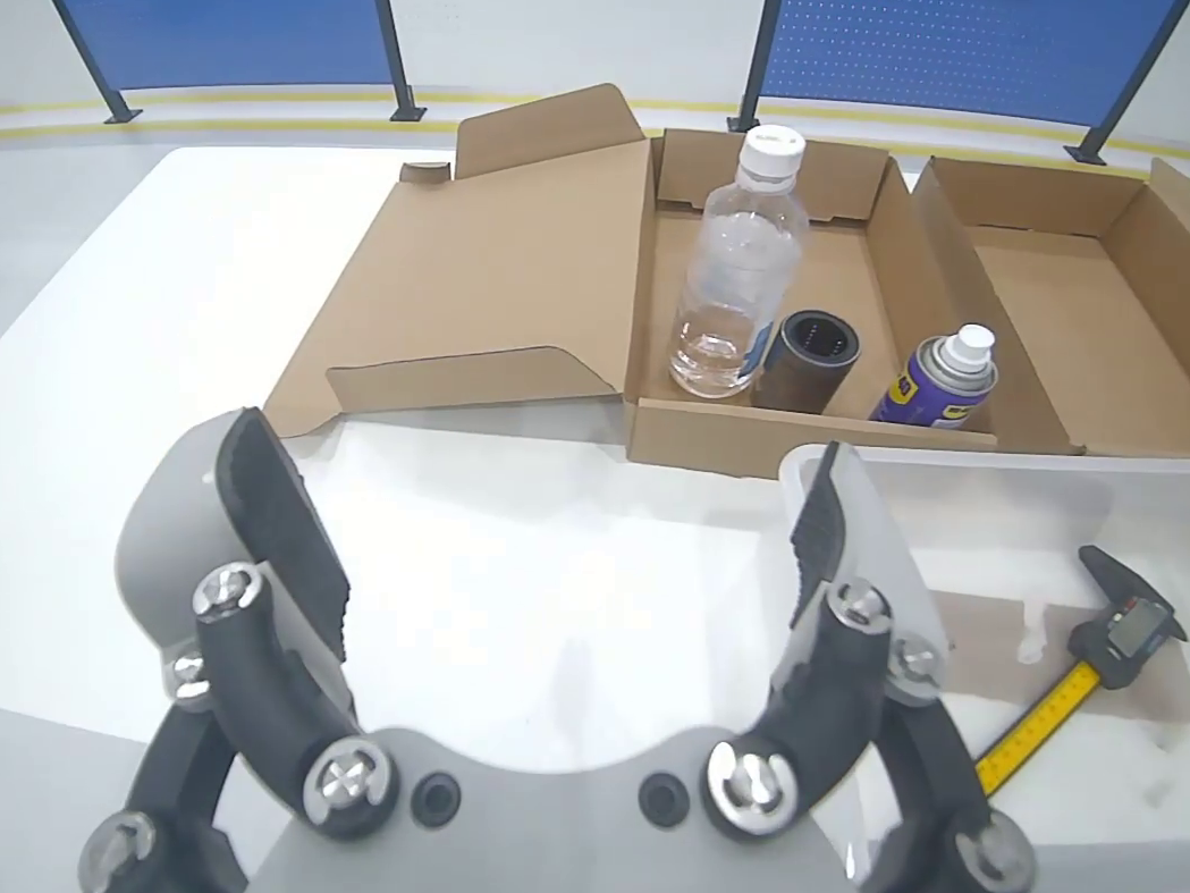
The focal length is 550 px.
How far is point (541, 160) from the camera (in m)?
0.531
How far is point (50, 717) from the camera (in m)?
0.286
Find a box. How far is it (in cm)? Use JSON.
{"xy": [719, 441], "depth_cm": 33.8}
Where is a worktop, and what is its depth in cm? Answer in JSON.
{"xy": [118, 337], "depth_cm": 45.8}
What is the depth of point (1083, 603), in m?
0.306
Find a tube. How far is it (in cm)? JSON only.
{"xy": [815, 355], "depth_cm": 33.2}
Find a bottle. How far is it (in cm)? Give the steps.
Position in the image: (737, 269)
Edges: (693, 250), (793, 276)
Apparent size = √((793 − 693)² + (276 − 250)²) = 103 px
True size ≈ 5.9 cm
Depth = focal length × true size / apparent size = 550 × 5.9 / 103 = 31.5 cm
